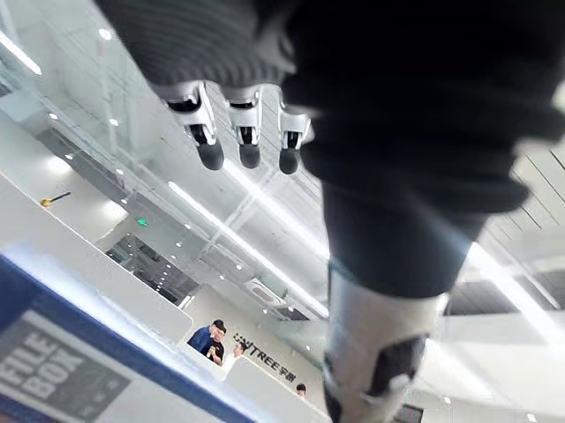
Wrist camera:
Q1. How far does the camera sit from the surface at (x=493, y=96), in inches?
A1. 1.6in

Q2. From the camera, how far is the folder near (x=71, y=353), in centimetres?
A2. 7.5cm

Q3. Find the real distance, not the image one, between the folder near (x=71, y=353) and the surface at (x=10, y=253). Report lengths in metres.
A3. 0.035m

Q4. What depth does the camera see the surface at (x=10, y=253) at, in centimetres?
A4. 7.8cm

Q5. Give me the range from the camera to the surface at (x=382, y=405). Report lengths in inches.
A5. 3.1in

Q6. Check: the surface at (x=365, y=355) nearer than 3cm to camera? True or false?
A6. false

